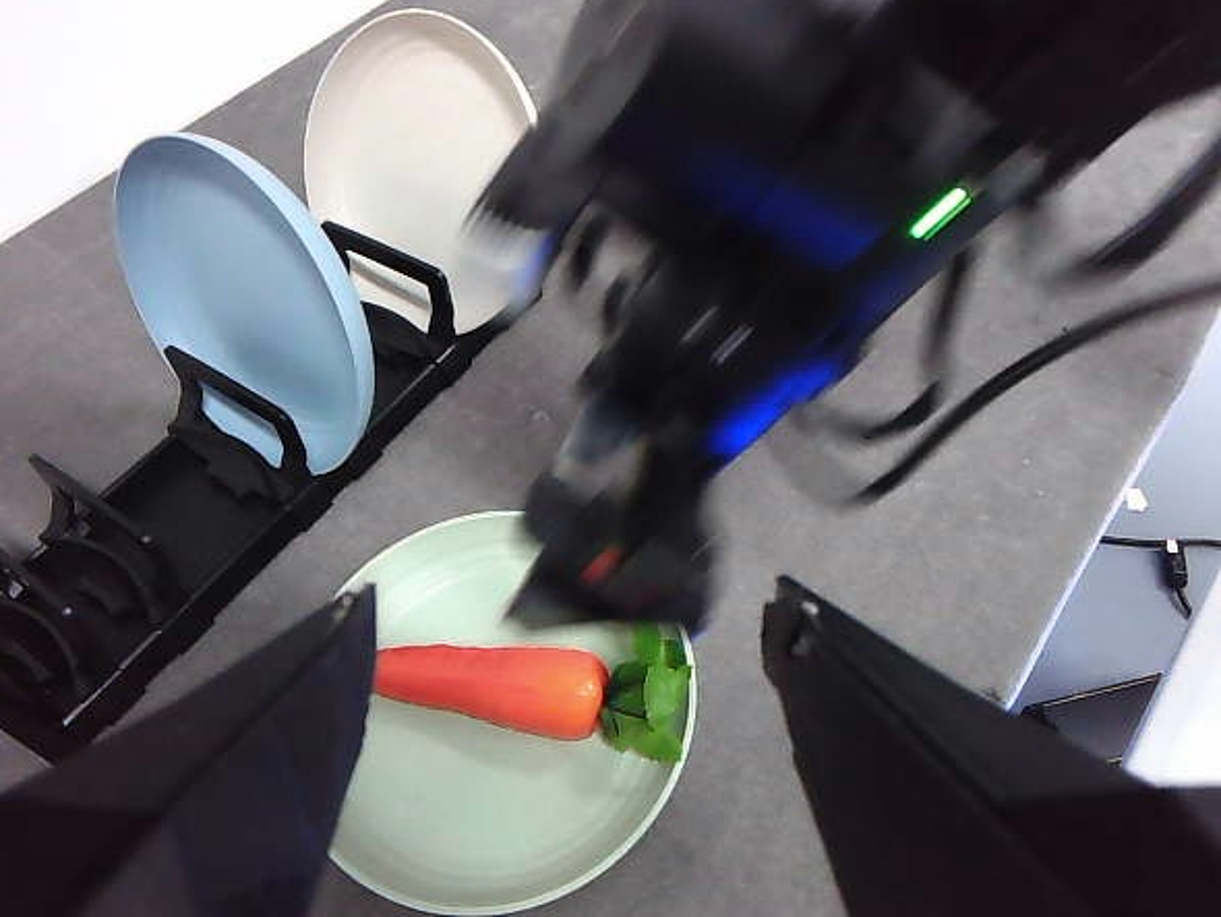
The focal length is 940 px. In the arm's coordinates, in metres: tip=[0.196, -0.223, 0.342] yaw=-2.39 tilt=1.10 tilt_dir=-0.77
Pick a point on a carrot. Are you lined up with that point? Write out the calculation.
Carrot: at (539, 690)
Going straight down, the gripper lands: below the picture
Offset right in the picture: about -0.050 m
Offset up in the picture: about 0.138 m
Picture right, in the arm's axes = (cos(yaw), sin(yaw)) = (cos(-2.39), sin(-2.39)) = (-0.731, -0.683)
Picture up, in the arm's axes = (-sin(yaw), cos(yaw)) = (0.683, -0.731)
Move = offset right * picture right + offset up * picture up = -0.050 * (-0.731, -0.683) + 0.138 * (0.683, -0.731) = (0.131, -0.067) m
Goal = tip + move = (0.196, -0.223) + (0.131, -0.067) = (0.327, -0.290) m
Distance to move = sqrt(0.131^2 + (-0.067)^2) = 0.147 m
Lined up (within 0.02 m)? 0.147 >= 0.02, so no
